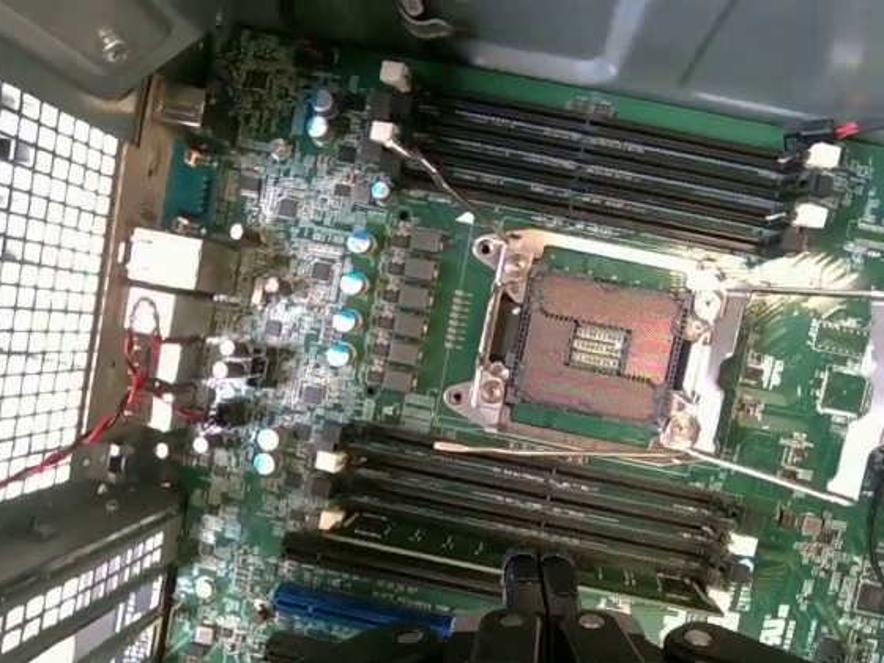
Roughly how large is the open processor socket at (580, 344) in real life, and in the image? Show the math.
True size ≈ 5.9 cm
Edges: (518, 333), (678, 362)
Apparent size = sqrt((678 - 518)^2 + (362 - 333)^2) = 163 px
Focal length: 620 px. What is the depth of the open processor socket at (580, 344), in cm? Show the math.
Distance from the camera = focal length * true size / apparent size = 620 * 5.9 / 163 = 22.4 cm
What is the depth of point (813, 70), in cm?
18.2
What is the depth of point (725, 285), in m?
0.223
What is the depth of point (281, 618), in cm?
24.2
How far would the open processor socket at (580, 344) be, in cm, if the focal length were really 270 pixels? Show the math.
Distance from the camera = focal length * true size / apparent size = 270 * 5.9 / 163 = 9.8 cm
